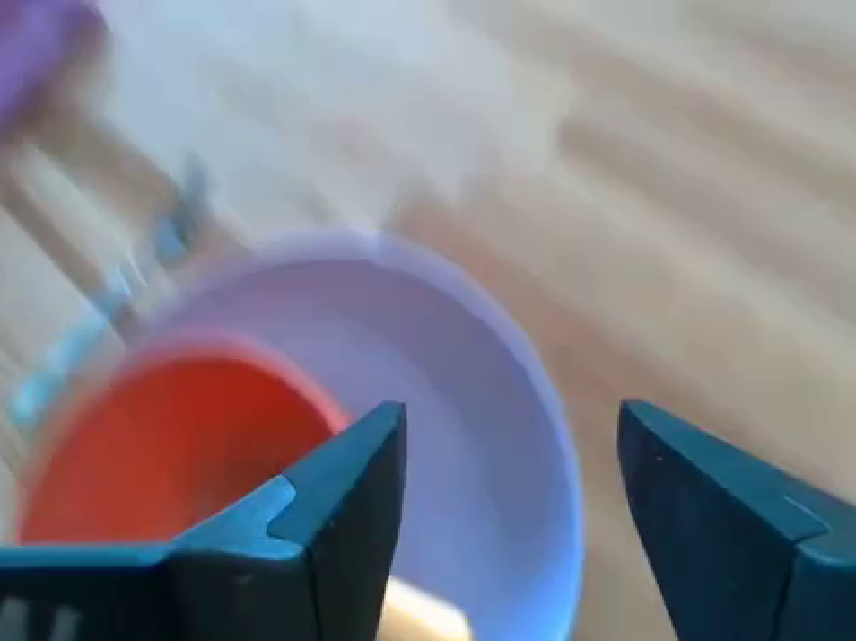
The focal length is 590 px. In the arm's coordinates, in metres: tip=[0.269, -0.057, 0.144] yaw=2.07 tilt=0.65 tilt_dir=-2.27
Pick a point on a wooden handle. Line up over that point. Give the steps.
Wooden handle: pixel (424, 622)
Where the gripper would land: (585, 452)
Error right in the image ~ -0.070 m
Error up in the image ~ -0.072 m
Image right, in the arm's axes = (cos(yaw), sin(yaw)) = (cos(2.07), sin(2.07)) = (-0.479, 0.878)
Image up, in the arm's axes = (-sin(yaw), cos(yaw)) = (-0.878, -0.479)
Move = error right * image right + error up * image up = -0.070 * (-0.479, 0.878) + (-0.072) * (-0.878, -0.479) = (0.097, -0.027) m
New position = tip + move = (0.269, -0.057) + (0.097, -0.027) = (0.366, -0.084) m
Length of the move = sqrt(0.097**2 + (-0.027)**2) = 0.101 m
Already lined up (within 0.02 m)? 0.101 >= 0.02, so no
